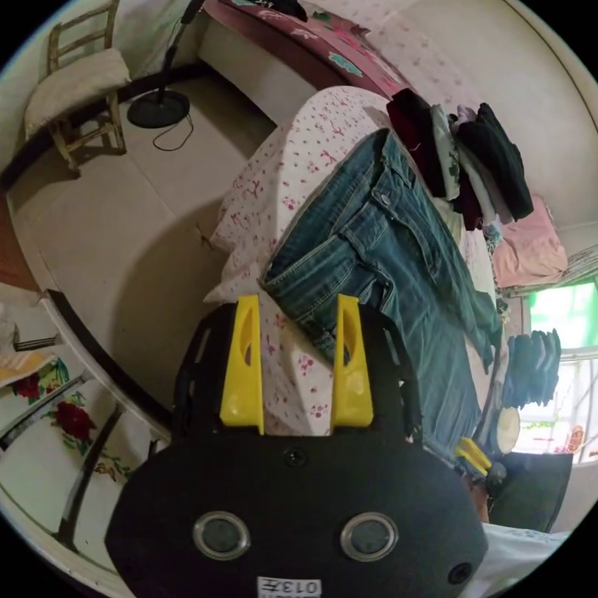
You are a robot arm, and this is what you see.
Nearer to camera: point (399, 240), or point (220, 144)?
point (399, 240)

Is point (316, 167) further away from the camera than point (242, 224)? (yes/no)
no

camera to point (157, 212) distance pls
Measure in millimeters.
805 millimetres

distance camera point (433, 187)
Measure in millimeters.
423 millimetres

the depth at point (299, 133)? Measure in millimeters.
234 millimetres

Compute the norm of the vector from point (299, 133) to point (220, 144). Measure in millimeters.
1112 millimetres

